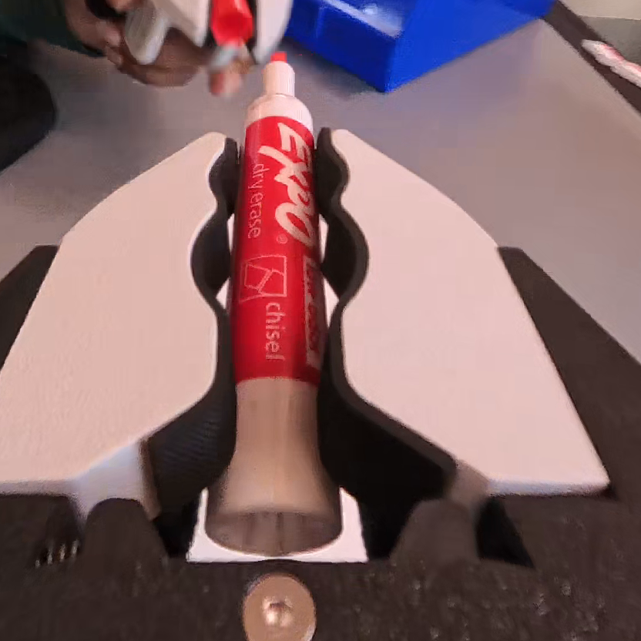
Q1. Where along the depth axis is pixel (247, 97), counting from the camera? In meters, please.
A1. 0.390 m.

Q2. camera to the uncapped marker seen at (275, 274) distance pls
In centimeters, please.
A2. Roughly 10.4 cm from the viewpoint.

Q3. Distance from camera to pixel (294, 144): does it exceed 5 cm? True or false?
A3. true

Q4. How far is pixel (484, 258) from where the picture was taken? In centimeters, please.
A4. Pixel (484, 258) sits about 9.4 cm away.

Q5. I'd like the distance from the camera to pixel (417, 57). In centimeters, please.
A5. It's roughly 41.6 cm from the lens.

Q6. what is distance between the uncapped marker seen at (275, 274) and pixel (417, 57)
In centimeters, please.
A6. My estimate is 37.0 cm.

